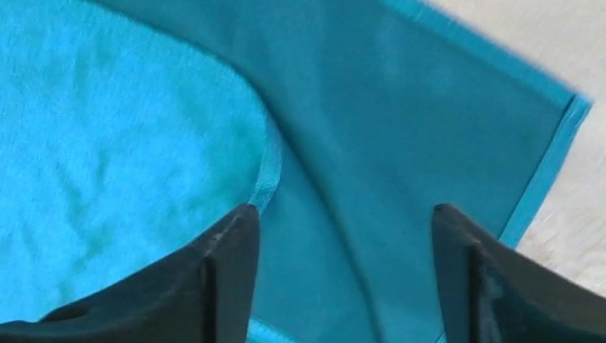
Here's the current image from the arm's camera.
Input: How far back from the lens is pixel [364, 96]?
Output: 204 mm
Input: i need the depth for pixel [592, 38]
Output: 198 mm
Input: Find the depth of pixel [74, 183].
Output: 212 mm
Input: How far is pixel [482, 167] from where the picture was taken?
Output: 212 mm
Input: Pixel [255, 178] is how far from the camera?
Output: 213 mm
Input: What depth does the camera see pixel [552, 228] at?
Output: 220 mm
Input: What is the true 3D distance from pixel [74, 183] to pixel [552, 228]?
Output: 197 mm
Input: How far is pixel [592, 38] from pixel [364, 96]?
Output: 94 mm
